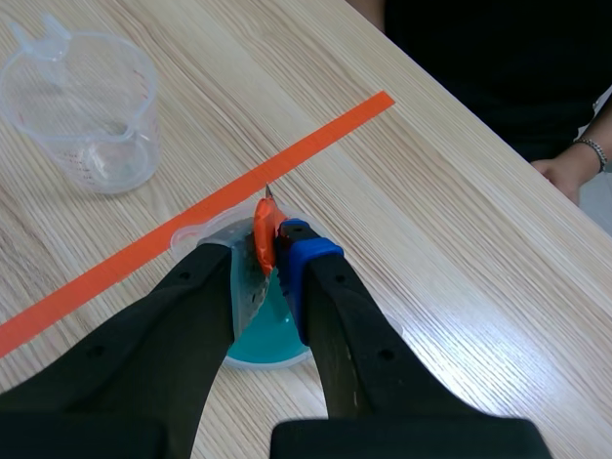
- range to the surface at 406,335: 11.9 inches
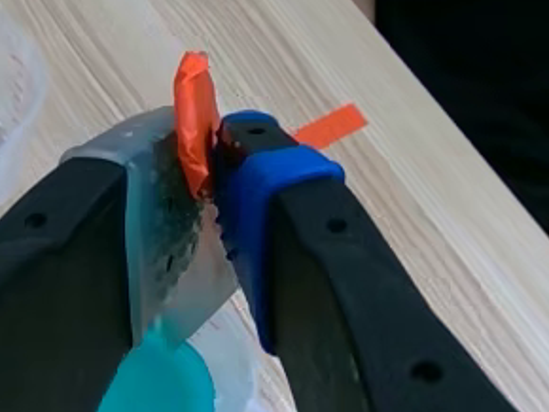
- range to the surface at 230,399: 15.5 inches
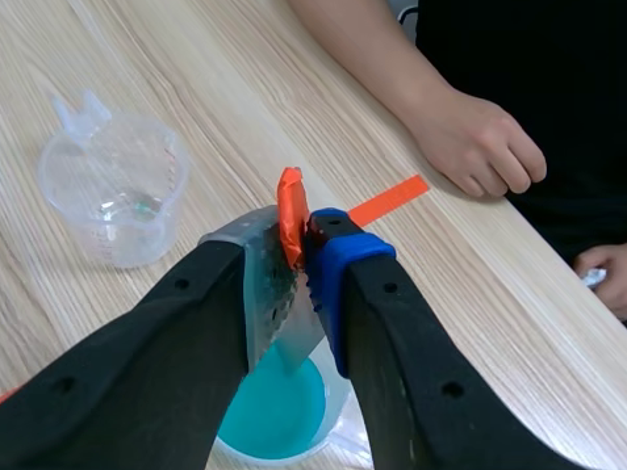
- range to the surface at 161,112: 19.3 inches
